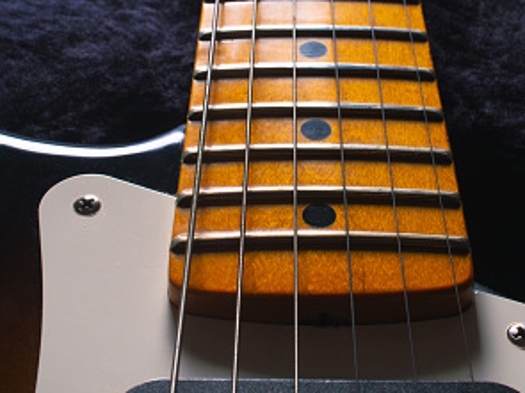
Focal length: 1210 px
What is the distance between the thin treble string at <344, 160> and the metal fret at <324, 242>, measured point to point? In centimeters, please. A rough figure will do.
2cm
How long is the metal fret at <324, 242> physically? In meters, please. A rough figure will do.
0.06m
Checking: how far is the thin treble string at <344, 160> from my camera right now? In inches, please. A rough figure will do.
10in
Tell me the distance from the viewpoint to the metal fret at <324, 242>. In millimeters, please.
243mm
